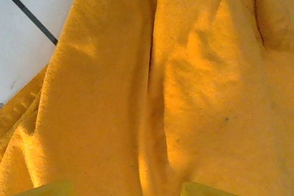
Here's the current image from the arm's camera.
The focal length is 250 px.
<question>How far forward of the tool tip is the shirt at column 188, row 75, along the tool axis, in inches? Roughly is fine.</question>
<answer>5 in.</answer>
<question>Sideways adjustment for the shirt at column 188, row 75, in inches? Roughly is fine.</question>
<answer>Right 2 in.</answer>
